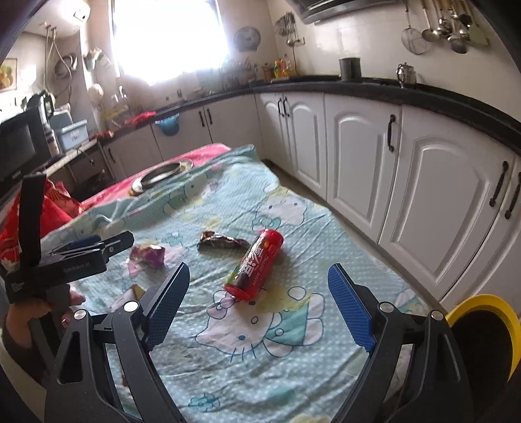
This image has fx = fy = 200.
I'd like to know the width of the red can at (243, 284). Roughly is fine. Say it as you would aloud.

thirty-two millimetres

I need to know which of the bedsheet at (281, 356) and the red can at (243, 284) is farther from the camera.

the red can

